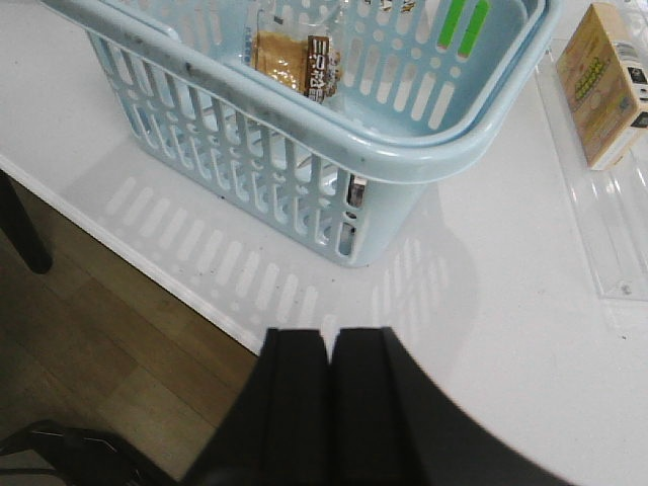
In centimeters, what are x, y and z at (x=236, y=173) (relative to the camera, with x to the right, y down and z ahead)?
(-6.6, -4.5, 39.1)

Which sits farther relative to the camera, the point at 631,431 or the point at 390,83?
the point at 390,83

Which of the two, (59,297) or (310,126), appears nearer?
(310,126)

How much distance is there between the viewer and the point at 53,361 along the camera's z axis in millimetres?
1085

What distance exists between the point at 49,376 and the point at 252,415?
117.1 centimetres

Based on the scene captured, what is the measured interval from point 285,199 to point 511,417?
0.770 ft

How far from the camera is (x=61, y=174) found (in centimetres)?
44.3

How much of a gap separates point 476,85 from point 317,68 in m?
0.136

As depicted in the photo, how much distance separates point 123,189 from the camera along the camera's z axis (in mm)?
441

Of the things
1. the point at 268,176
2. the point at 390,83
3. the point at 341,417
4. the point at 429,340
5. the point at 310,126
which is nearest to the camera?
the point at 341,417

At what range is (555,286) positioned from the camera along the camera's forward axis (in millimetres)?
430

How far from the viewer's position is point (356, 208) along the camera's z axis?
33.4 cm

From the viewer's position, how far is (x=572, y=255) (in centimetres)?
44.9

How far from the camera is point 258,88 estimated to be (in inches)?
10.17

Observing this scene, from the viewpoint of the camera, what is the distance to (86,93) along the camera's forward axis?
0.497m

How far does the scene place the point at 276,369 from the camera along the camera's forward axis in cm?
9.7

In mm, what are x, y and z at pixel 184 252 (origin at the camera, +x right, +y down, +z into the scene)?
(-113, 18, 413)

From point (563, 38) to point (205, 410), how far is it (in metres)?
0.932

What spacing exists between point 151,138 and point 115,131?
0.062 meters

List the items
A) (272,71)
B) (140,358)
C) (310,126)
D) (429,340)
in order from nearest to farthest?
(310,126) < (429,340) < (272,71) < (140,358)

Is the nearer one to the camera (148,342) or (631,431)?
(631,431)

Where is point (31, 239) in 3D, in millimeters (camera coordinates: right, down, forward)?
(-623, 18, 1085)

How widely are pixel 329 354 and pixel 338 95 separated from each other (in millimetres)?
263
